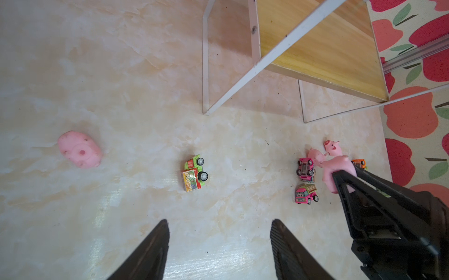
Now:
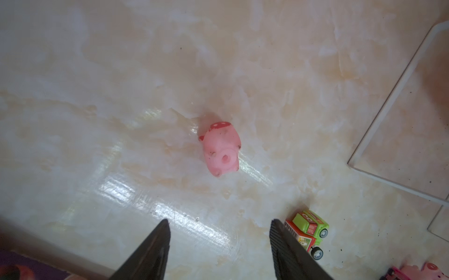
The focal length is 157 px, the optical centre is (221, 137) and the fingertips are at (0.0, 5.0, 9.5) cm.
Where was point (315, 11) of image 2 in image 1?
[111, 46]
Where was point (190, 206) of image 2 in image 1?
[88, 203]
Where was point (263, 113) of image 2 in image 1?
[111, 115]
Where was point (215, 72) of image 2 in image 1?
[56, 110]
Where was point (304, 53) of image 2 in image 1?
[119, 69]
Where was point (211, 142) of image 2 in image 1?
[61, 147]
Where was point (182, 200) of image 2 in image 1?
[78, 202]
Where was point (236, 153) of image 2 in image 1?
[89, 145]
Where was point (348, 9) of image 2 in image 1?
[135, 35]
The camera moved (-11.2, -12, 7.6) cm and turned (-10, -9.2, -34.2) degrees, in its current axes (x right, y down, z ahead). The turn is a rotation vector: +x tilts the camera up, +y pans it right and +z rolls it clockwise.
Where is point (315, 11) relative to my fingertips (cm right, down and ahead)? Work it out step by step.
Match in image 1: (111, 46)
Lens distortion: small
Corrected for the turn = (111, 46) rotated by (10, 9.2, 34.2) degrees = (211, -31)
Parallax in x = 211 - 315 = -104 px
Pixels from centre = 211 - 221 = -10 px
Depth = (focal length · move right - pixels from centre · move ahead) / parallax = (157 · (-11.2) - (-10) · 7.6) / (-104) = (-1758.4 - (-76)) / (-104) = -1682.4 / (-104) = 16.2 cm
Right of the camera ≈ 9.7 cm
Down from the camera ≈ -12.2 cm
From the fingertips = (right, down, depth) - fingertips = (9.7, -12.2, 16.2) - (0.0, 5.0, 9.5) = (9.7, -17.2, 6.7) cm
If I closed now, would that point be between the fingertips? no
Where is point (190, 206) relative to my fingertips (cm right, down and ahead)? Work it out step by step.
Match in image 1: (88, 203)
Lens distortion: small
Corrected for the turn = (88, 203) rotated by (10, 9.2, 34.2) degrees = (122, 102)
Parallax in y = 102 - 206 = -104 px
Pixels from centre = 102 - 137 = -35 px
Depth = (focal length · move down - pixels from centre · move ahead) / parallax = (157 · (-12) - (-35) · 7.6) / (-104) = (-1884 - (-266)) / (-104) = -1618 / (-104) = 15.6 cm
Right of the camera ≈ -3.0 cm
Down from the camera ≈ 6.4 cm
From the fingertips = (right, down, depth) - fingertips = (-3.0, 6.4, 15.6) - (0.0, 5.0, 9.5) = (-3.0, 1.4, 6.1) cm
If I closed now, would that point be between the fingertips? no
